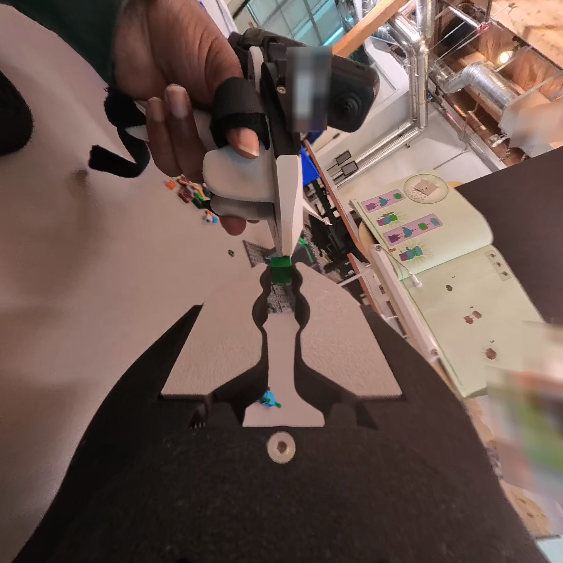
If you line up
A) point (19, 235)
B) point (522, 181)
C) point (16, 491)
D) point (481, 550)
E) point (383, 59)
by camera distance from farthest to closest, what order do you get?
point (383, 59)
point (522, 181)
point (19, 235)
point (16, 491)
point (481, 550)

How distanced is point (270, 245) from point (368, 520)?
44.8 cm

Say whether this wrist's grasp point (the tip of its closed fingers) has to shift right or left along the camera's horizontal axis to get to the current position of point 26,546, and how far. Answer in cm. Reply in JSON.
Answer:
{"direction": "left", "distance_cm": 4.4}

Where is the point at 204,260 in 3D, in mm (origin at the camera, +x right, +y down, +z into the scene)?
(-92, -25, 282)

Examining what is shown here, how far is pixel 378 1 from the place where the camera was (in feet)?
12.671

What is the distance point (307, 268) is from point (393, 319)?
1.096 meters

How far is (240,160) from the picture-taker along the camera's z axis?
13.9cm

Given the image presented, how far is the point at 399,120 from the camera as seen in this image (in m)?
4.787

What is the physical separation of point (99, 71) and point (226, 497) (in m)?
0.236

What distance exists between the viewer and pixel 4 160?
15.8 centimetres

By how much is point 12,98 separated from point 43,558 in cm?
25.5

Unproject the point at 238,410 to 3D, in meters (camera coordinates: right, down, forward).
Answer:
(-0.013, 0.040, 0.073)

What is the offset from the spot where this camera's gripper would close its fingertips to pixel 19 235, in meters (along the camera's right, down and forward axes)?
(-0.163, -0.020, 0.003)

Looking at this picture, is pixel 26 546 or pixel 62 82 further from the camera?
pixel 62 82

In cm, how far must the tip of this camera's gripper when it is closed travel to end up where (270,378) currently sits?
18.9

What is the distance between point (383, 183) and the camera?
4.814 m

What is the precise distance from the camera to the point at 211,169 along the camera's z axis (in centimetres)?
13.6

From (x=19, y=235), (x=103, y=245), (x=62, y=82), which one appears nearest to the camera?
(x=19, y=235)

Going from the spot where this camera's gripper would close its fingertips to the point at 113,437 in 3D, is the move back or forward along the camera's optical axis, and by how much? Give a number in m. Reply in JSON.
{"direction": "back", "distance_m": 0.090}

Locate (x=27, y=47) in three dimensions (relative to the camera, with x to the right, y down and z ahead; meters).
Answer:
(-0.227, -0.208, 0.211)

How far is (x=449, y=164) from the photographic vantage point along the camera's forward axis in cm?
421.8

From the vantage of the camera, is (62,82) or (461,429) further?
(62,82)

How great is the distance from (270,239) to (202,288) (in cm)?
25.1

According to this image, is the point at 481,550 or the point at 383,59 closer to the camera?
the point at 481,550

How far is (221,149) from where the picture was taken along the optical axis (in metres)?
0.138

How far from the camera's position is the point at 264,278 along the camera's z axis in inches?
4.48

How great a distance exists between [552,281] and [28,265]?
64.6 centimetres
